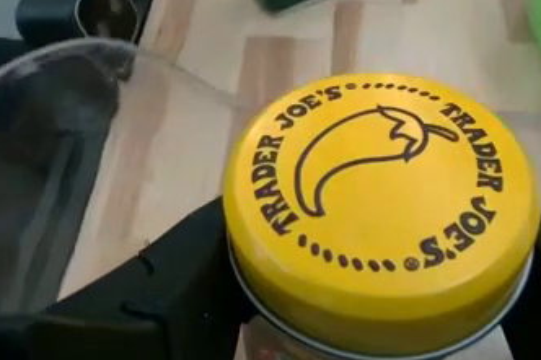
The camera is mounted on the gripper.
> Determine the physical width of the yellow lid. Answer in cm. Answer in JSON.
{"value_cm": 4.4}
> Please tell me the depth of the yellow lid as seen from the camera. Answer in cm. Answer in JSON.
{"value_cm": 7.4}
